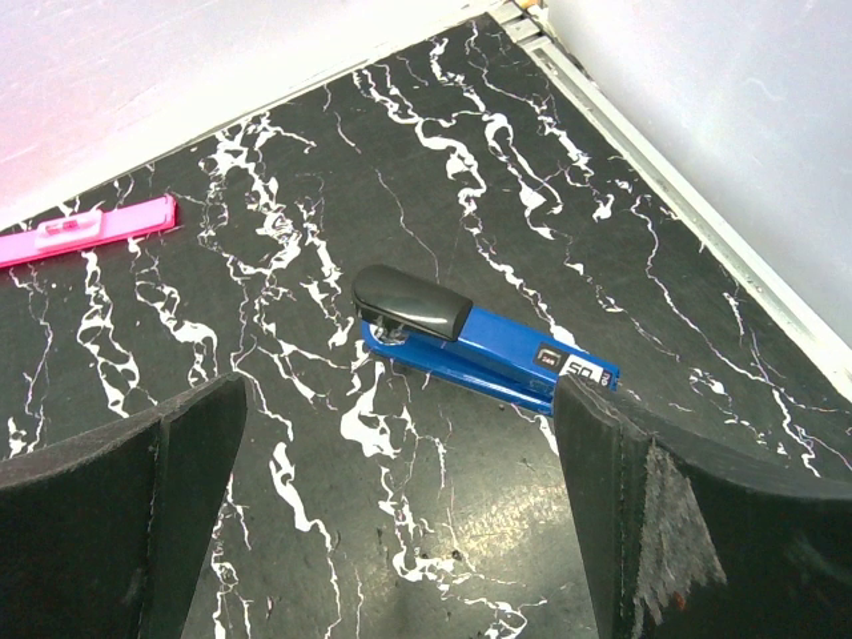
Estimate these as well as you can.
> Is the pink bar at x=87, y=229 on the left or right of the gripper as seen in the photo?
left
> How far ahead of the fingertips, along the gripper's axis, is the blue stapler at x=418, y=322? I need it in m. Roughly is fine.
0.09 m
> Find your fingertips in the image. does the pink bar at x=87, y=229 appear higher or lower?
higher
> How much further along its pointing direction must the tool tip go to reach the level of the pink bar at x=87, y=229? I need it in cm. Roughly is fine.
22 cm
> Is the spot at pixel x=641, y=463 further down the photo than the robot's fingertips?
yes
